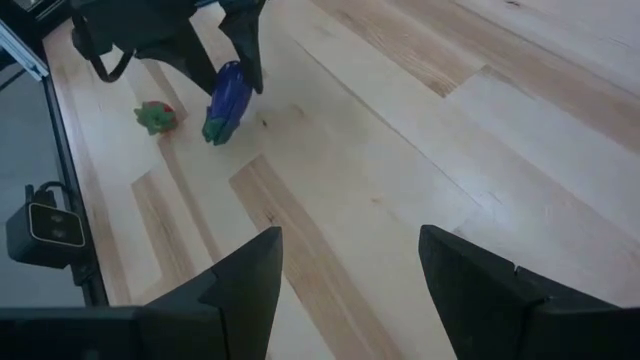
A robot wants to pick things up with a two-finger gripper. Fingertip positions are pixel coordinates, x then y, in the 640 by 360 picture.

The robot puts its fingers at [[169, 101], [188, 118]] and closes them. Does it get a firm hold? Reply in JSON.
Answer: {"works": false, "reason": "slips"}

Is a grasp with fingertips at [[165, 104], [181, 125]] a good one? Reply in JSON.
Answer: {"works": false, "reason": "blocked"}

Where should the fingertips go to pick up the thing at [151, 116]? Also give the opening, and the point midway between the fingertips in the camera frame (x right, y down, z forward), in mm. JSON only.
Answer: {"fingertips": [[146, 150], [175, 96]], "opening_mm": 66, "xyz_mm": [-166, -61, 336]}

